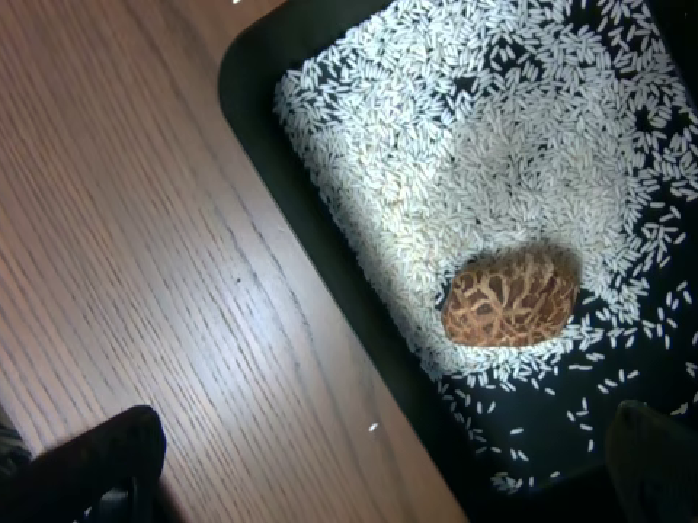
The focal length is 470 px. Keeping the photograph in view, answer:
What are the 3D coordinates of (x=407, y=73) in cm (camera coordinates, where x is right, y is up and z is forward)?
(2.7, 8.5, 21.3)

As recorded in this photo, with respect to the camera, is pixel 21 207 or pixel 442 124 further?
pixel 21 207

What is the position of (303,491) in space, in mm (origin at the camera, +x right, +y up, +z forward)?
(-25, -129, 266)

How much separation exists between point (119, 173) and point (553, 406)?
9.78 inches

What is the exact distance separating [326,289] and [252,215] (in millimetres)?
52

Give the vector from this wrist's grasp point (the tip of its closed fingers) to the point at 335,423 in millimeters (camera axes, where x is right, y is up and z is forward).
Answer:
(-14, -53, 160)

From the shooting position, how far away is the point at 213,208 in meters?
0.241

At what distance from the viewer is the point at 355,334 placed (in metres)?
0.233

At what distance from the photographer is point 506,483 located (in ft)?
0.805

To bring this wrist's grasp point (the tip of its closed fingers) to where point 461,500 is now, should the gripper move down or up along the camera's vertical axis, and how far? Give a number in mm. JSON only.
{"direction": "down", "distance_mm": 87}

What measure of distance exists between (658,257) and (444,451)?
14.0cm

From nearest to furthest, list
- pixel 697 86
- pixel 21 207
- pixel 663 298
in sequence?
pixel 697 86 < pixel 663 298 < pixel 21 207

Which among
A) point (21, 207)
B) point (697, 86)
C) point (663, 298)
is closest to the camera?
point (697, 86)

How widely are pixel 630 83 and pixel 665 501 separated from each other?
18.4cm

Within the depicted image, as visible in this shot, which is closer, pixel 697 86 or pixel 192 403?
pixel 697 86

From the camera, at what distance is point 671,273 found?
211mm

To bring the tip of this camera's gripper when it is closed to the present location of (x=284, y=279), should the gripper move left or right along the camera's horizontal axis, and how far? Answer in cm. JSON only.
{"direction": "left", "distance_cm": 3.9}

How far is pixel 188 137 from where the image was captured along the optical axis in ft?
0.772

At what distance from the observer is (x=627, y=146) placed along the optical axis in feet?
0.666

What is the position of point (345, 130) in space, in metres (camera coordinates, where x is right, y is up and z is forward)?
(-0.001, 0.061, 0.221)

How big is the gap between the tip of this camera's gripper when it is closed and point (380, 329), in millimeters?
141

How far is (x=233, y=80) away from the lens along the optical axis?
22.0 centimetres

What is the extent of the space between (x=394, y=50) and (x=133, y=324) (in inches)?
7.62

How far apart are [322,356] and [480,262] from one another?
95 millimetres

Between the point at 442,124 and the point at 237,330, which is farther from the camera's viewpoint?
the point at 237,330

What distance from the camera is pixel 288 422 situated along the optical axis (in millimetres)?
258

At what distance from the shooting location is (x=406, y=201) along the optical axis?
22.3 cm
